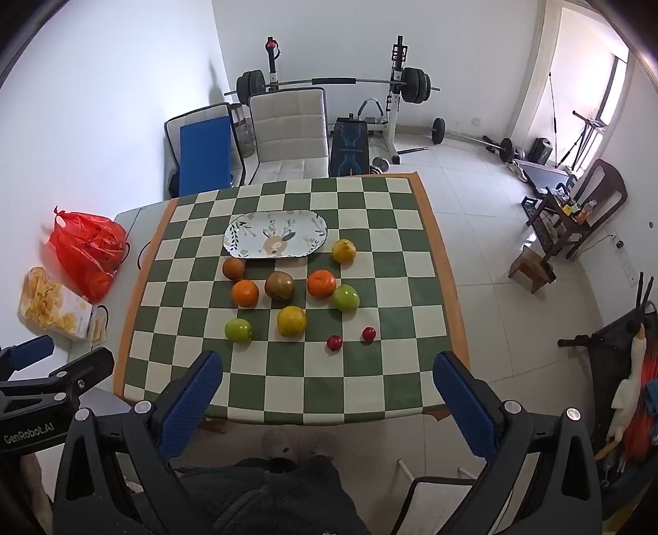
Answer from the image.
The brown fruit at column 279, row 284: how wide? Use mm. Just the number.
62
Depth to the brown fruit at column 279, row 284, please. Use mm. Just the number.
530
